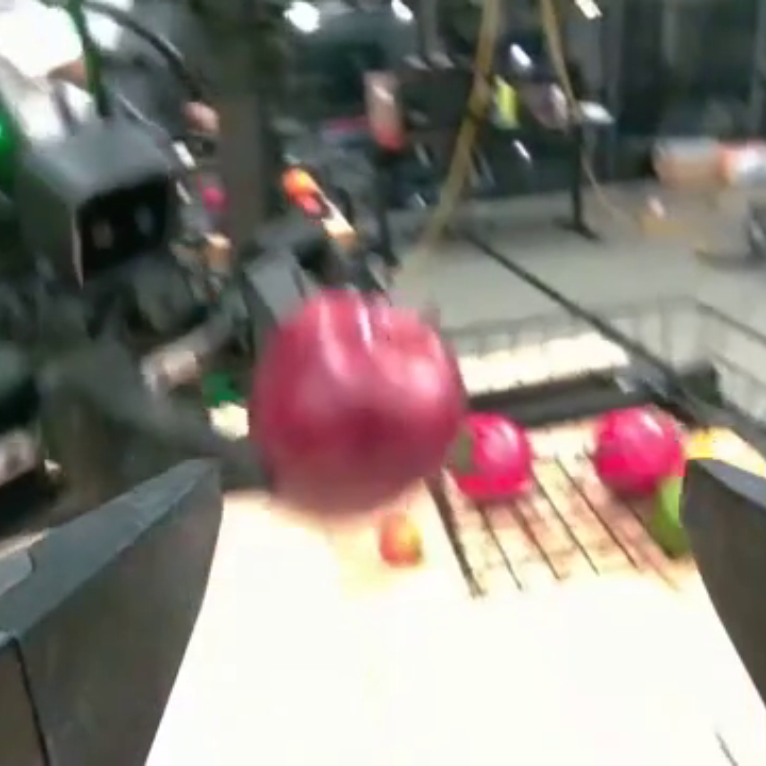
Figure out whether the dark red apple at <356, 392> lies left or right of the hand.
Left.
